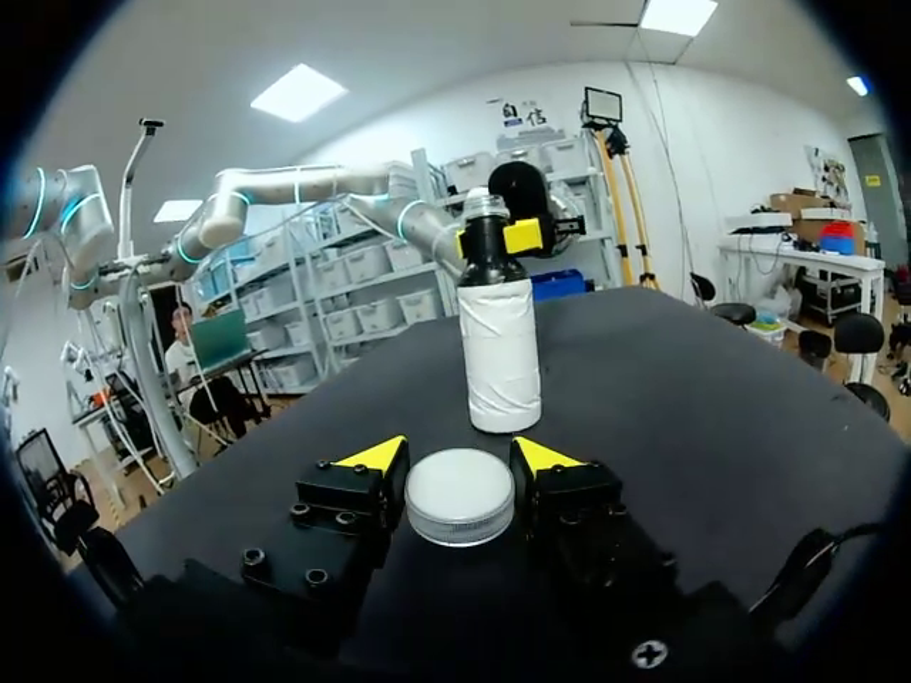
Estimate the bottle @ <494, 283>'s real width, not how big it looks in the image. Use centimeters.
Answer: Roughly 5.8 centimeters.
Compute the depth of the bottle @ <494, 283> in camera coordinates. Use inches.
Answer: Roughly 8.6 inches.
